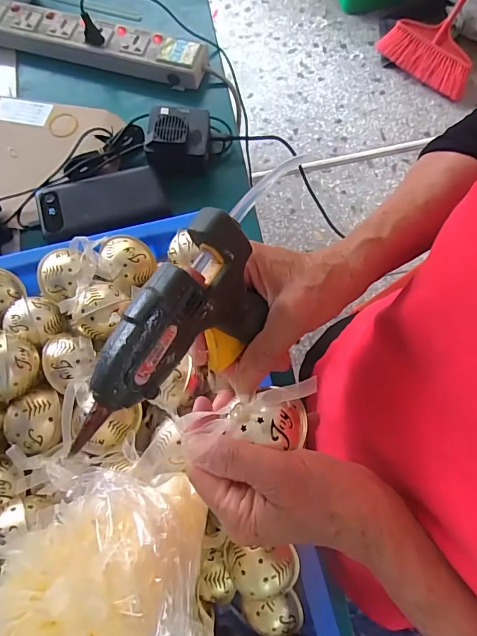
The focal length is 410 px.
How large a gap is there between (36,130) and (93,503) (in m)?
0.506

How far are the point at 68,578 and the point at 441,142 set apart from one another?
373 mm

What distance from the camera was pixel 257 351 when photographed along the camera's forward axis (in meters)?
0.242

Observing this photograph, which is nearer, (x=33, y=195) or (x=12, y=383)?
(x=12, y=383)

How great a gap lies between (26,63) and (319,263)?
0.606 m

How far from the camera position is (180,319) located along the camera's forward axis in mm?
199

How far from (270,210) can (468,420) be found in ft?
4.021

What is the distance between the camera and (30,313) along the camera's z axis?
1.260 feet

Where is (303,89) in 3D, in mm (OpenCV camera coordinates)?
(239, -846, 1472)

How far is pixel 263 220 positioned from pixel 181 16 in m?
0.793

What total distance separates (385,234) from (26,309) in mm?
321

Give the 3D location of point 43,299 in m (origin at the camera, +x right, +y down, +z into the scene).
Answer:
(-0.186, -0.019, 0.396)

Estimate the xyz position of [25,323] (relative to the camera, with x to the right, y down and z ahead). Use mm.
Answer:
(-194, 4, 379)

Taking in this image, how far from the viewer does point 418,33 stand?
133.8 cm

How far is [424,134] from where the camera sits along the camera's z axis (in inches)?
54.60

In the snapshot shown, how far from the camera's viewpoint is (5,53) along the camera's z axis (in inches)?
23.87

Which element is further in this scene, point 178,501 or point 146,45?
point 146,45

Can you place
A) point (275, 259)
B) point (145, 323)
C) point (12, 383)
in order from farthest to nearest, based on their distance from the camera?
point (12, 383)
point (275, 259)
point (145, 323)

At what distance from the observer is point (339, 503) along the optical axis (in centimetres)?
21.1

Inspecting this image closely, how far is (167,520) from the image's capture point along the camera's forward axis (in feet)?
0.913

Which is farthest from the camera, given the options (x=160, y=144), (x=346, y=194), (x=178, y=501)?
(x=346, y=194)

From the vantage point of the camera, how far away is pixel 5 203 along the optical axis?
0.517 metres

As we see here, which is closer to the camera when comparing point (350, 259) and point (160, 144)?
point (350, 259)
